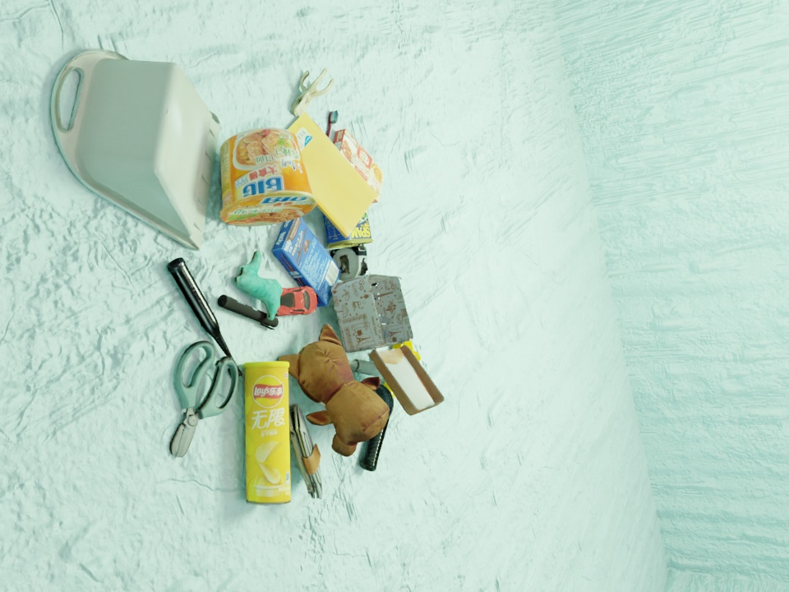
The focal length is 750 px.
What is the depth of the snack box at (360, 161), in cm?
148.3
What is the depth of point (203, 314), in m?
1.093
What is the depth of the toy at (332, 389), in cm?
125.3
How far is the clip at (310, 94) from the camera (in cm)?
135.4
